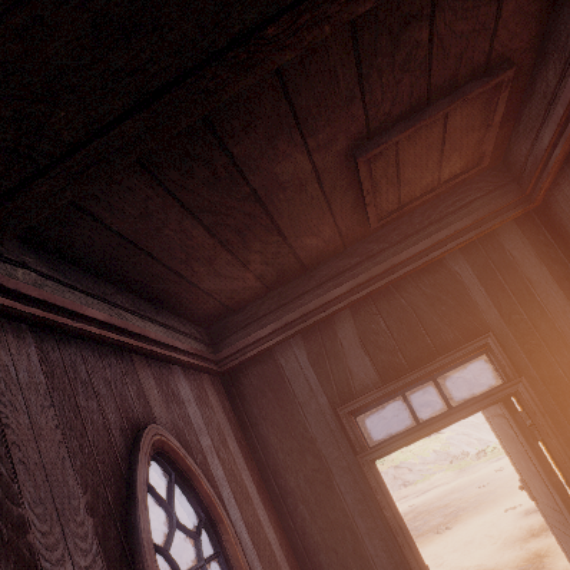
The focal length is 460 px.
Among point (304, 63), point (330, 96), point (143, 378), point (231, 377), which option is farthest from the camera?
point (231, 377)

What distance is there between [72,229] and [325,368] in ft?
9.30

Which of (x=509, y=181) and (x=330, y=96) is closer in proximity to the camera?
(x=330, y=96)

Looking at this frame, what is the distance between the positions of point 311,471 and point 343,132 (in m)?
3.21

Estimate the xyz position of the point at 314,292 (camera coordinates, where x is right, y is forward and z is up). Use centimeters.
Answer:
(32, 508, -12)

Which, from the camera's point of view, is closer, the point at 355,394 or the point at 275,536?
the point at 275,536

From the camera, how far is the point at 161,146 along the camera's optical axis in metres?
2.81

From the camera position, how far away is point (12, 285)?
257cm

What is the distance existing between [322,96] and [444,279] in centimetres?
251

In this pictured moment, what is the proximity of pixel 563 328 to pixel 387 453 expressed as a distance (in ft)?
6.78

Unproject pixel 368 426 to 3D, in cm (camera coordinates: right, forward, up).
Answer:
(710, 3743, -1209)

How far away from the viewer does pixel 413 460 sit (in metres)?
28.1

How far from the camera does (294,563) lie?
4.21m

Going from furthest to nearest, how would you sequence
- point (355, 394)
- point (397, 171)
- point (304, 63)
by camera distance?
point (355, 394)
point (397, 171)
point (304, 63)

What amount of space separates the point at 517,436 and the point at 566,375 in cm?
79

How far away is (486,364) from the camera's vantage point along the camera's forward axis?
3683 cm

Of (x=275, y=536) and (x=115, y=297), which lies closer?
(x=115, y=297)

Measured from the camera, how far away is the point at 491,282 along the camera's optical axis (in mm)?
4660

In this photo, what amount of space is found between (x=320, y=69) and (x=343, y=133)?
0.65 meters

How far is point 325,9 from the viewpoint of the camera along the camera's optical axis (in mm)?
1894

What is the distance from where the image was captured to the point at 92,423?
8.71 feet

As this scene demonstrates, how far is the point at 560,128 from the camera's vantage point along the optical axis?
12.5ft

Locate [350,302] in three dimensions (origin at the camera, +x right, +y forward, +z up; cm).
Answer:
(69, 490, -22)
